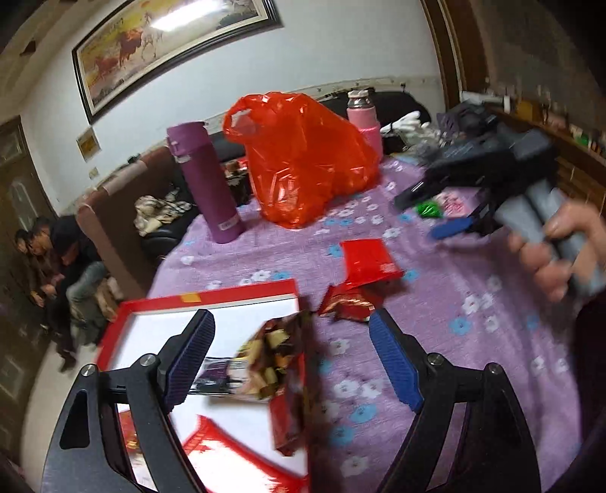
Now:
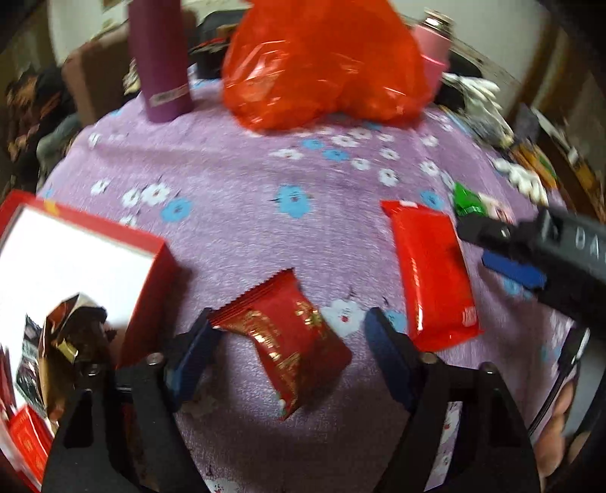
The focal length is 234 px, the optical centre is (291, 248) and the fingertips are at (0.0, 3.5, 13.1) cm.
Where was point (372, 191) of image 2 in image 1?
[372, 229]
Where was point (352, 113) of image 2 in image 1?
[342, 194]
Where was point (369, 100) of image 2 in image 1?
[348, 181]
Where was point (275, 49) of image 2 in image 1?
[285, 175]
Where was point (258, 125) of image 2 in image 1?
[297, 223]
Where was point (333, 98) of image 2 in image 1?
[329, 191]
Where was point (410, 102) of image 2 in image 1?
[369, 169]
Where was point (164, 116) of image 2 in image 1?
[230, 236]
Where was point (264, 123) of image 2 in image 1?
[300, 221]
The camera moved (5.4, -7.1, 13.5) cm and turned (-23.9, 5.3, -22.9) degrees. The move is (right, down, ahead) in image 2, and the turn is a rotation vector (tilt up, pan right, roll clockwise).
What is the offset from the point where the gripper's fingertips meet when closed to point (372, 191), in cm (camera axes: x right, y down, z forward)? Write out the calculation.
In image 1: (372, 229)
Lens distortion: too large to triangulate
Depth by eye ~ 17.8 cm
Right of the camera ~ 6.5 cm
Down from the camera ~ -4.6 cm
Offset = (right, down, depth) - fingertips = (6.5, -4.6, 17.8) - (0.0, 3.5, 13.1) = (6.5, -8.1, 4.7) cm
Would closing now pinch that exact spot? no
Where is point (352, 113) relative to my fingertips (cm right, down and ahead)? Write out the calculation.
In image 1: (342, 194)
Lens distortion: too large to triangulate
Depth by eye ~ 22.6 cm
Right of the camera ~ 6.9 cm
Down from the camera ~ -15.1 cm
Offset = (right, down, depth) - fingertips = (6.9, -15.1, 22.6) - (0.0, 3.5, 13.1) = (6.9, -18.6, 9.5) cm
Would closing now pinch that exact spot? no
